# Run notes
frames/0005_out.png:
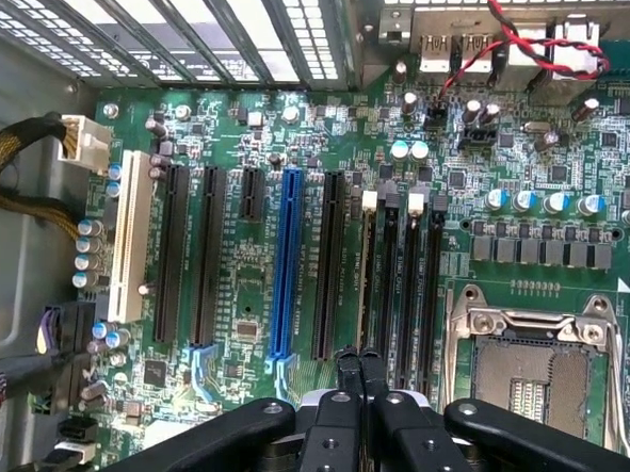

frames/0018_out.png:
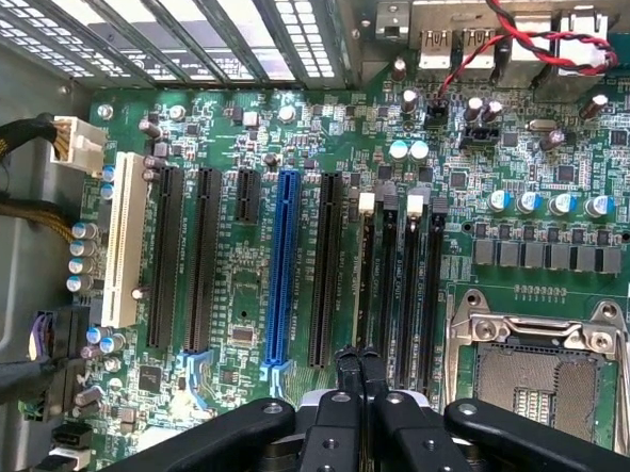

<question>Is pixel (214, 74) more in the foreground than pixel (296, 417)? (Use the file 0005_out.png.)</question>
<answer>no</answer>
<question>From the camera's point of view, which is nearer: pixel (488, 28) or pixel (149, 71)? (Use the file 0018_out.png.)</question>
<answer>pixel (488, 28)</answer>
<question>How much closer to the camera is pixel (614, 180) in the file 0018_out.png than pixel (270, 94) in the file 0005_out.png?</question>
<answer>3.8 centimetres</answer>
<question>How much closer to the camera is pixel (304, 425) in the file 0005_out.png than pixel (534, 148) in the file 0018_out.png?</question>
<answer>8.1 centimetres</answer>
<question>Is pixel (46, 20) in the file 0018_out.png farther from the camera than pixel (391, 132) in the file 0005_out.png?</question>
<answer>no</answer>
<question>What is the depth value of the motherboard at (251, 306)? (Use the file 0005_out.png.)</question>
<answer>around 21.0 centimetres</answer>
